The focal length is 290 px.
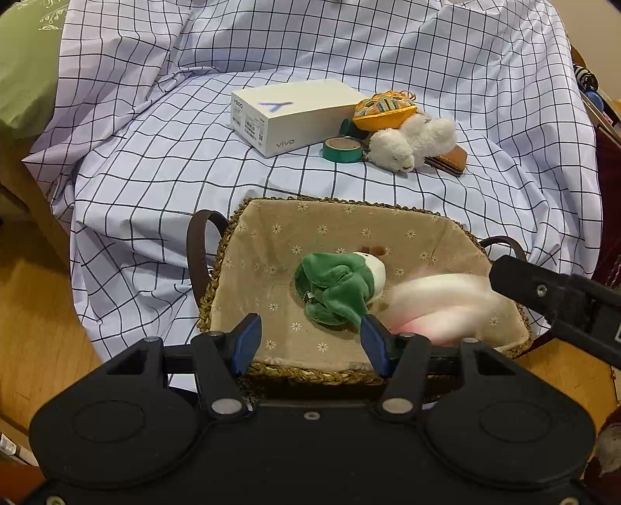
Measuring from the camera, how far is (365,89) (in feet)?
1.651

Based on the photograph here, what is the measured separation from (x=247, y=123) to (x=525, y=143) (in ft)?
1.483

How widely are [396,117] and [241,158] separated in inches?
6.97

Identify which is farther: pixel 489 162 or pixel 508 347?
pixel 489 162

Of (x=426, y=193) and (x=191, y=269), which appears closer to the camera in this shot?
(x=191, y=269)

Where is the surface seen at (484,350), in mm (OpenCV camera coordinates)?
(58, 33, 81)

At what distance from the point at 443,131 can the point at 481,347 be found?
0.940ft

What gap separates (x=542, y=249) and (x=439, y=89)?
0.381 metres

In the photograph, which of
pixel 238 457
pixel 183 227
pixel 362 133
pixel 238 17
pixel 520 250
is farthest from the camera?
pixel 238 17

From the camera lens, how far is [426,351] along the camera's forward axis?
0.286ft

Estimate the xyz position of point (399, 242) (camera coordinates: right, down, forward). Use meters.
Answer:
(0.090, -0.012, 0.296)

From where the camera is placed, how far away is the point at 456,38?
40.3cm

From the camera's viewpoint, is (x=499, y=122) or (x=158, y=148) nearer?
(x=158, y=148)

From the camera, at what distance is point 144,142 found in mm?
304

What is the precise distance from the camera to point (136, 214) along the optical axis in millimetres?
252

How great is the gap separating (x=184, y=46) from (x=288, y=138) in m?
0.369

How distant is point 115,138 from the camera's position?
30.6 centimetres

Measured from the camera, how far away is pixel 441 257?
29.0 cm

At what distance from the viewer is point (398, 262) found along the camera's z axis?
12.04 inches

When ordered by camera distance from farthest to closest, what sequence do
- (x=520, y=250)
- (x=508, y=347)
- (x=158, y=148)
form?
(x=158, y=148), (x=520, y=250), (x=508, y=347)

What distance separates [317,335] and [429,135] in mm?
249

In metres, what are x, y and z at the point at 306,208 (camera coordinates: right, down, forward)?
(-0.007, -0.043, 0.277)

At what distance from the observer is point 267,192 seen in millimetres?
282
